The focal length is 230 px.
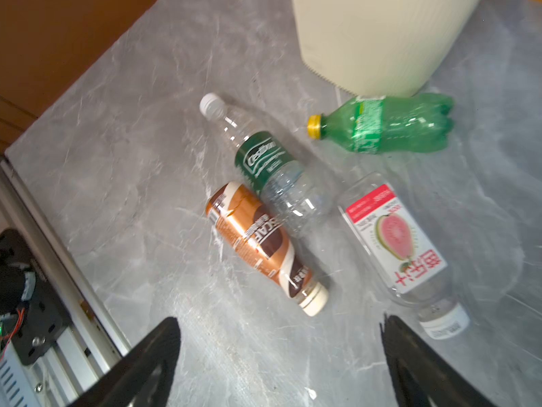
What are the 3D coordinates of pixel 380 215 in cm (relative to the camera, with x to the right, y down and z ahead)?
(11.4, 1.1, 23.2)

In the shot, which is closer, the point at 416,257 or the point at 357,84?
the point at 416,257

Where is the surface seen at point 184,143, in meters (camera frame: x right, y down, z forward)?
(-0.137, -0.090, 0.369)

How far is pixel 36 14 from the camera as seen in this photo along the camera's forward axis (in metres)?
0.422

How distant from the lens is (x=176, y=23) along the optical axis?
0.452 metres

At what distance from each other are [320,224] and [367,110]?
13.8 centimetres

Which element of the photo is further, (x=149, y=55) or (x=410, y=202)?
(x=149, y=55)

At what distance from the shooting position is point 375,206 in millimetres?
235

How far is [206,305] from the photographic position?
0.964 ft

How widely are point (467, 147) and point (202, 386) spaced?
418 millimetres

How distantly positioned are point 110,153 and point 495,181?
21.87 inches

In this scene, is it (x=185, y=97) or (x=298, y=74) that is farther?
(x=185, y=97)

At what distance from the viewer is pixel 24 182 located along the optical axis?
42.0cm

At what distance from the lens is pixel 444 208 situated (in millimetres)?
262

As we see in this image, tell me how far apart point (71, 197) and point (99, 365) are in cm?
24.3

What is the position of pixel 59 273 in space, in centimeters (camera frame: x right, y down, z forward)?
(-30.8, 9.6, 35.2)

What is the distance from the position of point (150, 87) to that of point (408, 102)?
1.372ft

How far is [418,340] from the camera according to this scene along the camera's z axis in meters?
0.075

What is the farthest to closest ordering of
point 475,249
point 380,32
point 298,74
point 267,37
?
point 267,37 > point 298,74 > point 475,249 > point 380,32

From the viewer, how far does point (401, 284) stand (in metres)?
0.214

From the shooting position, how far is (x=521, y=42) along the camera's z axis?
29.5 centimetres

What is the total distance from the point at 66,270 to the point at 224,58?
0.399m

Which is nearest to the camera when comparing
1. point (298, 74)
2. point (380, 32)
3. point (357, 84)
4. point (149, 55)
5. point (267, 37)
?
point (380, 32)
